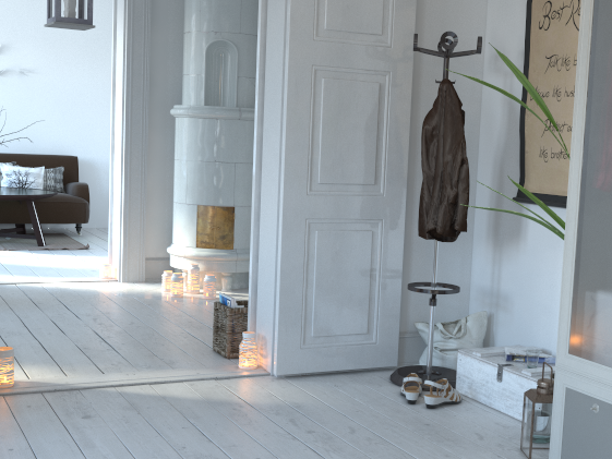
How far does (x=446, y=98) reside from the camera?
14.6 ft

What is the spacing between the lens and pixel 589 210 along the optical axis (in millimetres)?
5705

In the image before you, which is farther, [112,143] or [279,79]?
[112,143]

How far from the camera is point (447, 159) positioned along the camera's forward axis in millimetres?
4425

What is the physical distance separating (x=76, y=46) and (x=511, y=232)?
7.48 m

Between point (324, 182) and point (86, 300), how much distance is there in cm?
259

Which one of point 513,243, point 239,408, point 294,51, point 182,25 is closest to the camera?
point 239,408

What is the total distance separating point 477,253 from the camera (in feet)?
16.6

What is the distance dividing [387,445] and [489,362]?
81 cm

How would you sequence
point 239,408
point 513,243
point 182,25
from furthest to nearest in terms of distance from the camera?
point 182,25
point 513,243
point 239,408

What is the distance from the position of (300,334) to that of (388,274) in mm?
546

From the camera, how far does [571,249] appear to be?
3263mm

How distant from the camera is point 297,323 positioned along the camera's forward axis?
15.1 ft

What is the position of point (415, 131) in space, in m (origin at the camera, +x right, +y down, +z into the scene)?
(0.55, -0.50, 4.87)

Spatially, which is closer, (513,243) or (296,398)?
(296,398)

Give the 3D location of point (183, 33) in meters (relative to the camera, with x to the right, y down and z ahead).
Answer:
(-0.90, -1.45, 7.24)

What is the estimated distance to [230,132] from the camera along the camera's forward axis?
701cm

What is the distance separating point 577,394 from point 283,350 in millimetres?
1711

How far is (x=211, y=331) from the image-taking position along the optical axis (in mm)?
5669

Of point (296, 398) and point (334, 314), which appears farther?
point (334, 314)

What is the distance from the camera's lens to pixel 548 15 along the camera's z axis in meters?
4.47

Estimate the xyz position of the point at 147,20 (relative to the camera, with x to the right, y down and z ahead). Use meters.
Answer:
(-1.17, -1.55, 7.26)

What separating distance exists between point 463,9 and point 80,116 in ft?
23.1
